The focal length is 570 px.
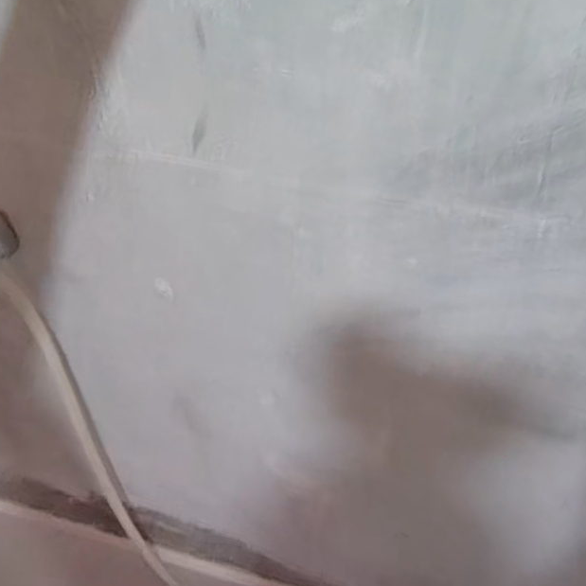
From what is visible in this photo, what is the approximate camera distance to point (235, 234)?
415mm

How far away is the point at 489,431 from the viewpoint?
0.49 metres

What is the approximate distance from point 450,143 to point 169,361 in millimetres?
333

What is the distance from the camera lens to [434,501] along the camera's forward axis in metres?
0.59

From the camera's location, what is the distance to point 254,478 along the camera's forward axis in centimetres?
64.0

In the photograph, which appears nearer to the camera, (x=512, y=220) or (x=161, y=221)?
(x=512, y=220)

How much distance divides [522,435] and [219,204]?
0.31 m

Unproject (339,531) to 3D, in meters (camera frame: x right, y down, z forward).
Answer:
(0.053, 0.280, 0.667)

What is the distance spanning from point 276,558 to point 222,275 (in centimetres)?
46.3

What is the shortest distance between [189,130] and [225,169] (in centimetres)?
3.4

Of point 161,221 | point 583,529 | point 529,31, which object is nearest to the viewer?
point 529,31

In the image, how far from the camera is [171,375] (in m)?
0.56

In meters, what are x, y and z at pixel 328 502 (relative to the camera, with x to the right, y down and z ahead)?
(0.038, 0.231, 0.627)

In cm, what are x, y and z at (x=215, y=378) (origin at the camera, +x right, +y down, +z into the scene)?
(-7.4, 8.1, 53.7)

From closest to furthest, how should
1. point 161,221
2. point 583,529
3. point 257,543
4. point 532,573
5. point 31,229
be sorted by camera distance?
point 161,221 < point 31,229 < point 583,529 < point 532,573 < point 257,543

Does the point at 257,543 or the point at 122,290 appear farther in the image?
the point at 257,543

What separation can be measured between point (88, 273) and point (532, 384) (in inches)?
14.54

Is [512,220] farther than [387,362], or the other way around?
[387,362]

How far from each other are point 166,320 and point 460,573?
46.6cm

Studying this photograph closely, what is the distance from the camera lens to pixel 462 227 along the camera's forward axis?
36.5 cm

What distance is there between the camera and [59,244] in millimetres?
471

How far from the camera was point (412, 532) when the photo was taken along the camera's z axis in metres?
0.64

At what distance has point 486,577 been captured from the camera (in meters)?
0.67
